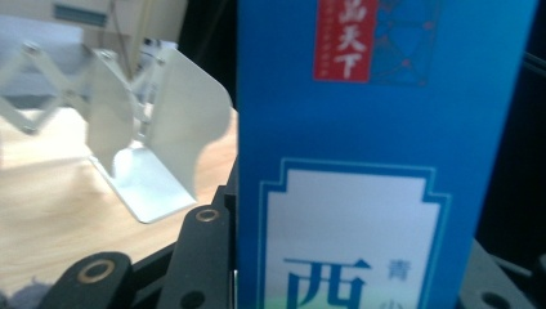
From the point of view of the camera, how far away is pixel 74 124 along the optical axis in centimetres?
42.1

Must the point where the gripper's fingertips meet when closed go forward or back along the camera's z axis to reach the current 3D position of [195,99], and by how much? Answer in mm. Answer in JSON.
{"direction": "forward", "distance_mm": 258}

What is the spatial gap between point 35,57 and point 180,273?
326mm

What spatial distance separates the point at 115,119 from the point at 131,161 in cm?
10.8

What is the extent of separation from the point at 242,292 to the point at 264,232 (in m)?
0.016

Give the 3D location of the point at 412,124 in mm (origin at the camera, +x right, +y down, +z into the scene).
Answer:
(24, -5, 47)

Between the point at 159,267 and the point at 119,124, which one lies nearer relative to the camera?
the point at 159,267

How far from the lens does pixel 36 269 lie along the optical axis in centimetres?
25.8

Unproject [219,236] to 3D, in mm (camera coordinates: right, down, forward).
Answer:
(-15, 22, 75)

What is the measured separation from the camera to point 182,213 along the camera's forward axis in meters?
0.383

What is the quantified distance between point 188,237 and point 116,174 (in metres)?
0.362

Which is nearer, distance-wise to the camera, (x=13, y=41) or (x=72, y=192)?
(x=72, y=192)

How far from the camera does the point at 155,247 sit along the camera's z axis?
326 millimetres

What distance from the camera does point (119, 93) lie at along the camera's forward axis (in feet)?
0.982

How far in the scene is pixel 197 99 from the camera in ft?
1.209

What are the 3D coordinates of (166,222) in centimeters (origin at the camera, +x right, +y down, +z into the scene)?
(-13.8, 8.7, 36.0)

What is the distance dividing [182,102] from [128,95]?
0.328 feet

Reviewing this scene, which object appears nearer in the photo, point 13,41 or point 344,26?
point 344,26

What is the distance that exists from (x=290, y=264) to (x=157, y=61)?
0.382m

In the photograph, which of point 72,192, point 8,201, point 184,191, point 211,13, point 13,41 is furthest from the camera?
point 13,41

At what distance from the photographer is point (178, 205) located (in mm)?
388

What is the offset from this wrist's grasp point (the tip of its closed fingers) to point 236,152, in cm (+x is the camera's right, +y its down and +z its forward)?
(-8.4, -1.2, 44.5)

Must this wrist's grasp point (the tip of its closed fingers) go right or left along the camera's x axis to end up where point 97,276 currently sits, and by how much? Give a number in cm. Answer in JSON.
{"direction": "left", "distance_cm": 4.9}

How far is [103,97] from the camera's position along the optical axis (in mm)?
322

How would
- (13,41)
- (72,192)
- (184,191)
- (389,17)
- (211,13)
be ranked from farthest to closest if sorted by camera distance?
(13,41), (211,13), (184,191), (72,192), (389,17)

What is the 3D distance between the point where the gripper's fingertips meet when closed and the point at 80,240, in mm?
294

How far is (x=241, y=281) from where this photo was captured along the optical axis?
0.198ft
